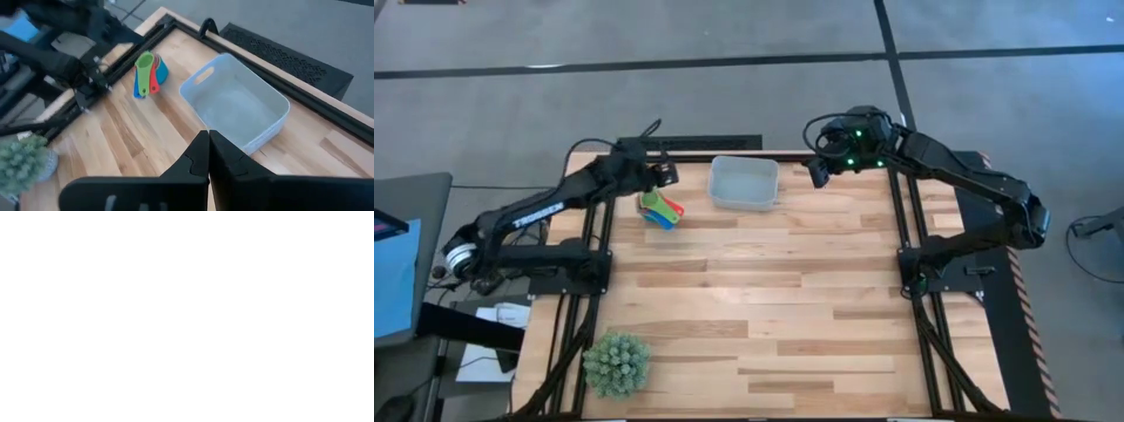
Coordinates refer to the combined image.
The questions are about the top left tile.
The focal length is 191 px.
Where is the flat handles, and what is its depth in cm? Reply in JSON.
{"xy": [143, 79], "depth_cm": 49.8}
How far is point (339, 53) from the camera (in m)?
1.23
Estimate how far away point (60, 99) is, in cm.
71.3
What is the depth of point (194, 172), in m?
0.06
